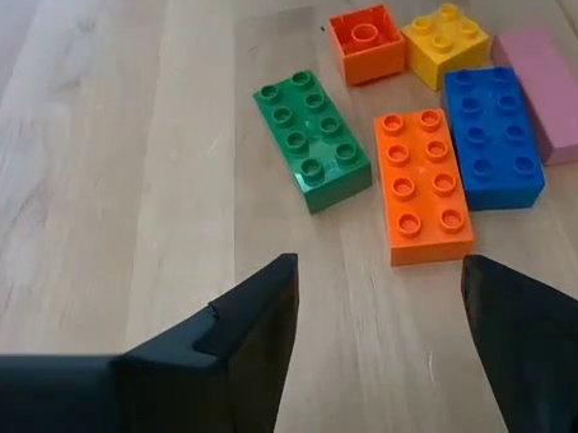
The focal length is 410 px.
**Left or right: where is the pink bar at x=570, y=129 relative to the jaws?**
right

**wrist cam says up or down from the gripper axis for the green block at x=330, y=166?**
up

**Where is the green block at x=330, y=166 left-right relative to the gripper fingers, and how far (millimeters)? A rough figure will do. Just the number. Count right as positive.**
-16

**What vertical offset, in the gripper frame, lies between the yellow block at x=448, y=42 and the gripper's approach axis (millimeters)? A rough figure will do. Just the number. Count up as positive.**
+63

